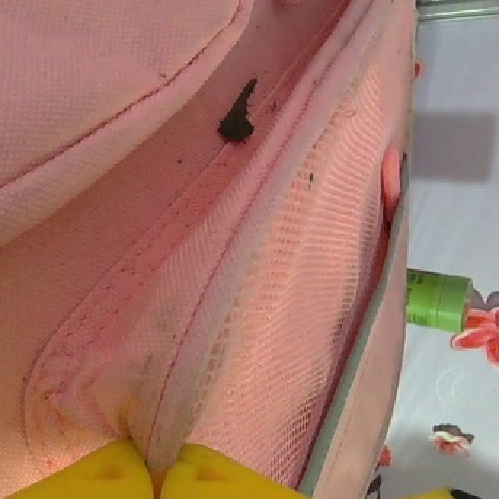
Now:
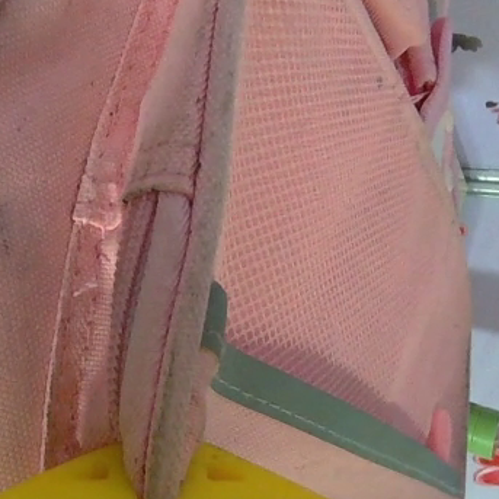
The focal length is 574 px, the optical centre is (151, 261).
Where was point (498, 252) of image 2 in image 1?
[460, 87]
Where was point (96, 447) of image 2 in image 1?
moved
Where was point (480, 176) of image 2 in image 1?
out of view
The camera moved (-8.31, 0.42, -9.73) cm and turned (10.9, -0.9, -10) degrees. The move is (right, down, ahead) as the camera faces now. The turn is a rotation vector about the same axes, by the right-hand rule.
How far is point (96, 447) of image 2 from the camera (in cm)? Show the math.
In image 1: it moved, so can't triangulate
Depth ≈ 8.8 cm
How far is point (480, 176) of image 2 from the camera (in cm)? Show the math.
In image 1: out of view, so can't triangulate
Depth ≈ 77.9 cm
